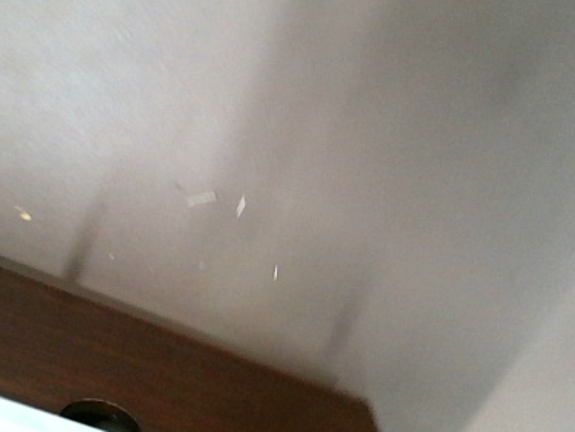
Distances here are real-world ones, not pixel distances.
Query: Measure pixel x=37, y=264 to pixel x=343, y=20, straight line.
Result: Approx. 21.9 cm.
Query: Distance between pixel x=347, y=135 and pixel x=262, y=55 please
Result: Approx. 6.3 cm.
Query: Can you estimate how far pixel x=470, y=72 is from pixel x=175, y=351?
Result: Approx. 22.5 cm.
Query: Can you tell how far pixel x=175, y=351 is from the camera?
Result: Approx. 34.0 cm.
